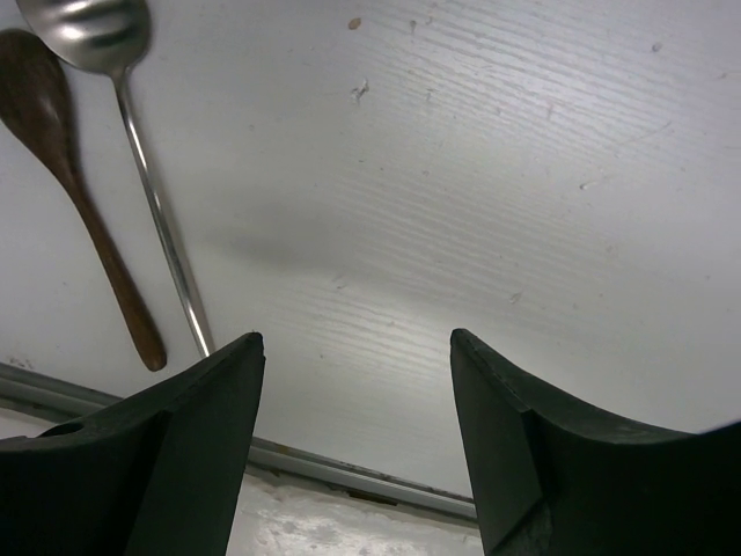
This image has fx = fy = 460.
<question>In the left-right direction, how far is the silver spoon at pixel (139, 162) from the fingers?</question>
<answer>Left by 10.0 centimetres.</answer>
